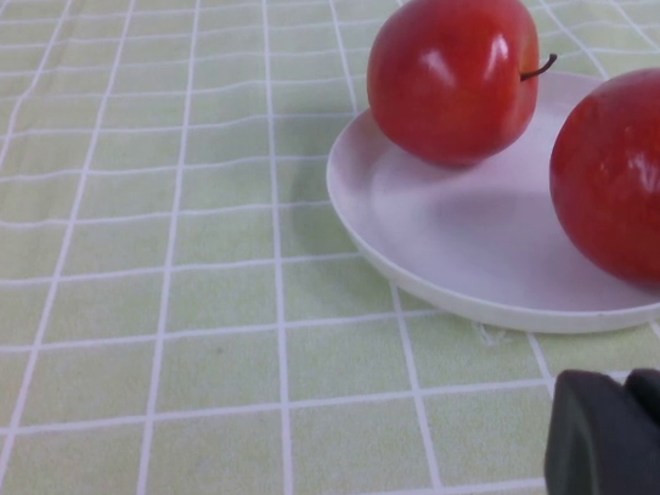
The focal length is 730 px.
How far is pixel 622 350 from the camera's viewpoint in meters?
0.270

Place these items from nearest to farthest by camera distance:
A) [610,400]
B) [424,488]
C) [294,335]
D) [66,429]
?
1. [610,400]
2. [424,488]
3. [66,429]
4. [294,335]

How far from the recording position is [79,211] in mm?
351

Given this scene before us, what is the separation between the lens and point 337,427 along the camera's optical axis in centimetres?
25.0

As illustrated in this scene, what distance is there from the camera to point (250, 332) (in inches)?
11.24

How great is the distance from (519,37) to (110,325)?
8.29 inches

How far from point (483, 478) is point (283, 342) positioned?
9.0 centimetres

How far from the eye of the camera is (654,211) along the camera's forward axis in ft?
0.852

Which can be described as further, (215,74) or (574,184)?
(215,74)

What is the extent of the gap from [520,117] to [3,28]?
0.371 m

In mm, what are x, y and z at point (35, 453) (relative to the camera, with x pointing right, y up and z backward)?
(-100, -70, -249)

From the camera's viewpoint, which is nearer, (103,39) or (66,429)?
(66,429)

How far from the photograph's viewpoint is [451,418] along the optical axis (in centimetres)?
25.0

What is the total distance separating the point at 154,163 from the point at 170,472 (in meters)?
0.186

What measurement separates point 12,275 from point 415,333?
0.175m

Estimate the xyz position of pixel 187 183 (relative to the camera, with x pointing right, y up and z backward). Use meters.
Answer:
(-0.070, 0.032, -0.365)

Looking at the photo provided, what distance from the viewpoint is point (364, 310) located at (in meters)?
0.292

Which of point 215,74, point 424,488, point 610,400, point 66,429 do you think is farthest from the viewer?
point 215,74

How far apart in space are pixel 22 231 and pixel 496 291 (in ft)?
0.706

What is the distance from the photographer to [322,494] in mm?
231

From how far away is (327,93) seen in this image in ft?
1.398

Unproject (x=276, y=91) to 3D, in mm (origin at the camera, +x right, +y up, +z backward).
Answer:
(-31, 90, -430)

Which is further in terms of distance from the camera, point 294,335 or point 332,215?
point 332,215
